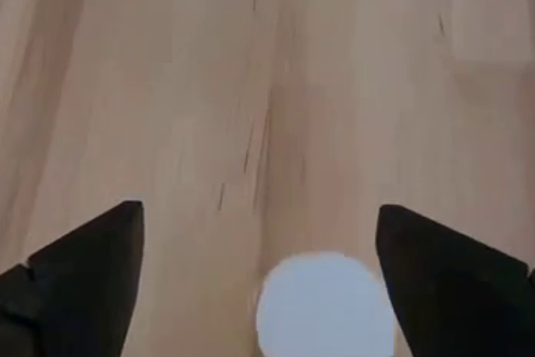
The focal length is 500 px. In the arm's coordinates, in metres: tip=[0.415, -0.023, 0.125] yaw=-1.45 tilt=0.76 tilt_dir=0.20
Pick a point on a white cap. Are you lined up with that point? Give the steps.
White cap: at (326, 322)
Going straight down, the gripper lands at: (270, 276)
Error right in the picture ≈ 0.017 m
Error up in the picture ≈ -0.015 m
Picture right, in the arm's axes = (cos(yaw), sin(yaw)) = (cos(-1.45), sin(-1.45)) = (0.121, -0.993)
Picture up, in the arm's axes = (-sin(yaw), cos(yaw)) = (0.993, 0.121)
Move = error right × picture right + error up × picture up = 0.017 × (0.121, -0.993) + (-0.015) × (0.993, 0.121) = (-0.013, -0.019) m
Target = tip + move = (0.415, -0.023) + (-0.013, -0.019) = (0.402, -0.042) m
Length of the move = √((-0.013)² + (-0.019)²) = 0.023 m
Lined up (within 0.02 m)? 0.023 ≥ 0.02, so no
